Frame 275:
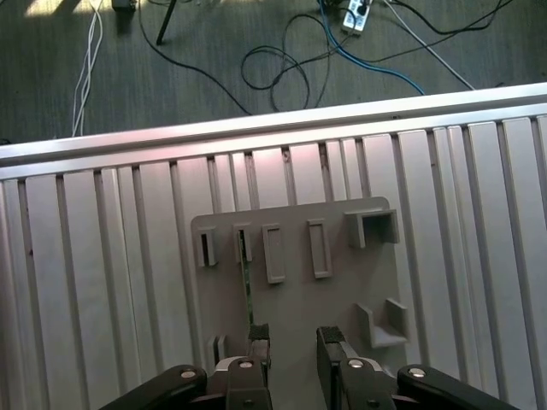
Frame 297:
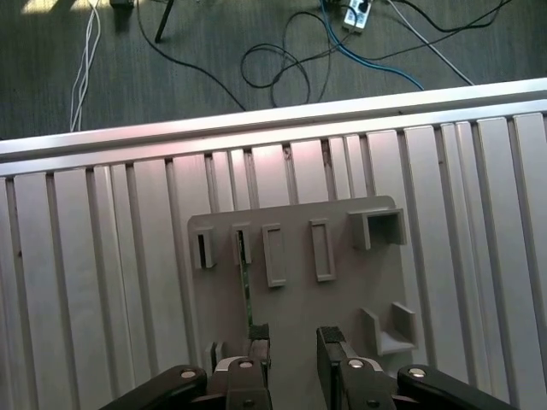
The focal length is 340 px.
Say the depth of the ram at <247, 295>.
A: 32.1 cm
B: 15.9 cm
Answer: A
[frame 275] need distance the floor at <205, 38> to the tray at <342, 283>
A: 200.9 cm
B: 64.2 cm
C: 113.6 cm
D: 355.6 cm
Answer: C
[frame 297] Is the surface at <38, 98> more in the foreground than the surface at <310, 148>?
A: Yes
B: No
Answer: B
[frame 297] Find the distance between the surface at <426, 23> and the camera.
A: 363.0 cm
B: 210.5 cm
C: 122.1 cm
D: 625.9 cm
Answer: C
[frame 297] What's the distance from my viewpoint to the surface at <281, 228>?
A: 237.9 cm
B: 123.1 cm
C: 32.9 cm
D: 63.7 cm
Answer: C
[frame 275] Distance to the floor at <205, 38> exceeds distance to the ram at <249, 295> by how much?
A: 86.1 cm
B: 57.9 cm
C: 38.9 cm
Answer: A
